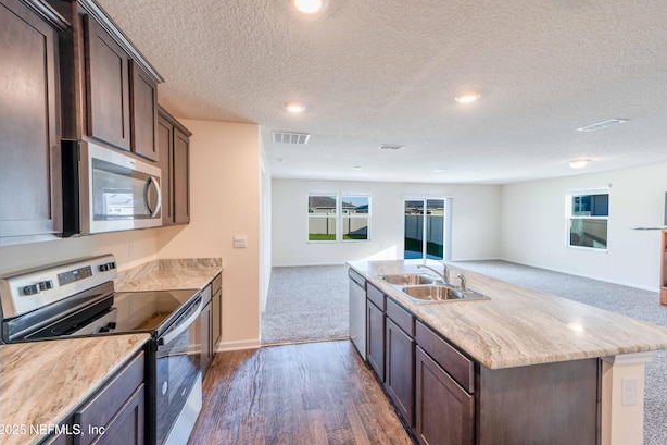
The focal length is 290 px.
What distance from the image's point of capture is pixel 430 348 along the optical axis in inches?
62.2

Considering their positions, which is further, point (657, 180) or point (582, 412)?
point (657, 180)

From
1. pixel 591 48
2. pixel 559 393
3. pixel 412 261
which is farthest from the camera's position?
pixel 412 261

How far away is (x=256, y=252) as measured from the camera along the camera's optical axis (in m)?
3.11

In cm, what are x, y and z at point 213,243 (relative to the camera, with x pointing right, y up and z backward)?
(-126, -21, -303)

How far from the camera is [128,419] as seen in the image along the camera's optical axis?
4.07 ft

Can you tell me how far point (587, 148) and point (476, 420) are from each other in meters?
4.38

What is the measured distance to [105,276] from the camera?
6.36 feet

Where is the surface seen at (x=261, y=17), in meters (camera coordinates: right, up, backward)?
(-0.35, 0.99, -1.39)

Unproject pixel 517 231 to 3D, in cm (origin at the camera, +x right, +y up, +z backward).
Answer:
(532, -25, -830)

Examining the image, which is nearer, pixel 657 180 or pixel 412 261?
pixel 412 261

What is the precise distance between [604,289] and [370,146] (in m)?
5.31

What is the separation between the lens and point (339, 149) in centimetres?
420

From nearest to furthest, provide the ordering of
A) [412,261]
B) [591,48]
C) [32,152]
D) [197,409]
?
[32,152] < [591,48] < [197,409] < [412,261]

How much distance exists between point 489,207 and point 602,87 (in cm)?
736

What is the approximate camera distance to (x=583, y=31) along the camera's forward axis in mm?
1441

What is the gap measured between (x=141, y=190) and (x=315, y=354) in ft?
7.27

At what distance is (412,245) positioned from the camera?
8711 millimetres

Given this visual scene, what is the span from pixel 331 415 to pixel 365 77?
242 centimetres

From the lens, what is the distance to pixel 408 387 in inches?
72.3

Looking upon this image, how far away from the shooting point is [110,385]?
1.11 meters

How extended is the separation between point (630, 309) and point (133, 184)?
6429 millimetres
